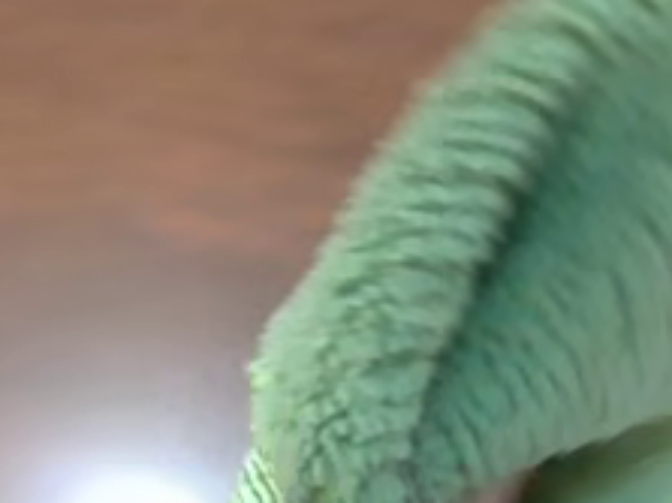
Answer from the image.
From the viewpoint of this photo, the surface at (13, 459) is 42.5 cm away.
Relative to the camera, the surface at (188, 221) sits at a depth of 41.4 cm.
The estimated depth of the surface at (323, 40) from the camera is 40.5 cm.
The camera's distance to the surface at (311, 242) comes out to 40.7 cm.
